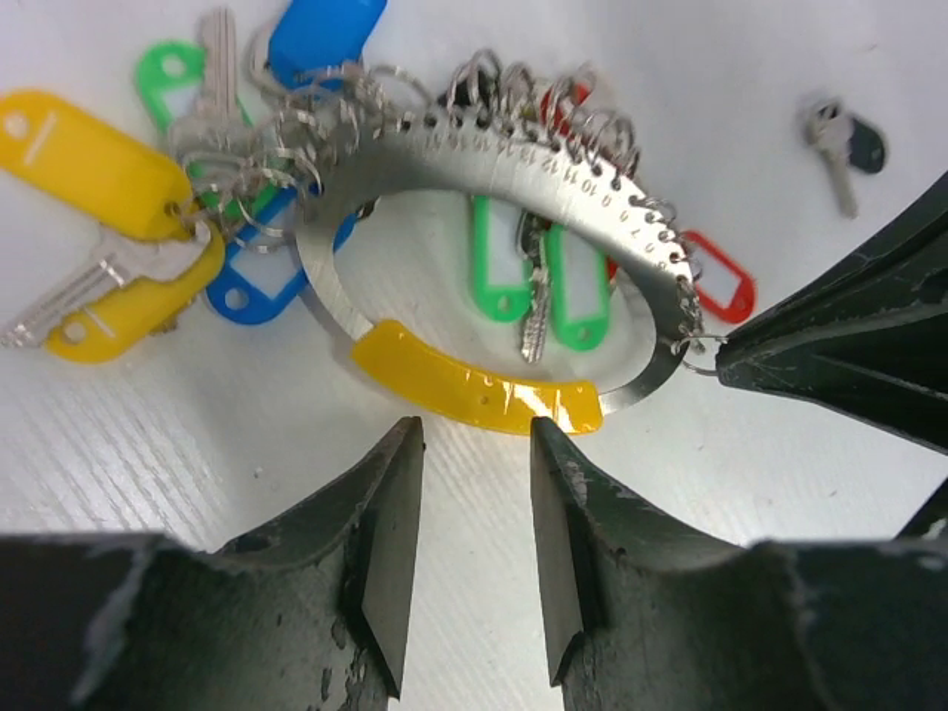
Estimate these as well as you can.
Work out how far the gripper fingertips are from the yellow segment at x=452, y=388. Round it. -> 2 cm.
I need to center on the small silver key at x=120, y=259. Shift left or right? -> Left.
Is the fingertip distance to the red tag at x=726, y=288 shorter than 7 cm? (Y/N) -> N.
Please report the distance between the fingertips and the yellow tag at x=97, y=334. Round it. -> 10 cm.
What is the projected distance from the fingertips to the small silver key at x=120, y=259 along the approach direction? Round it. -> 3 cm.
